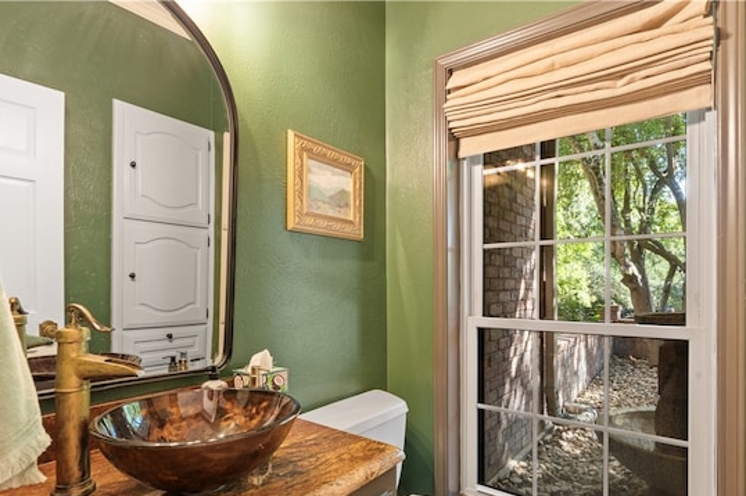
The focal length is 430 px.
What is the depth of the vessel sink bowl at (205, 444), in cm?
78.9
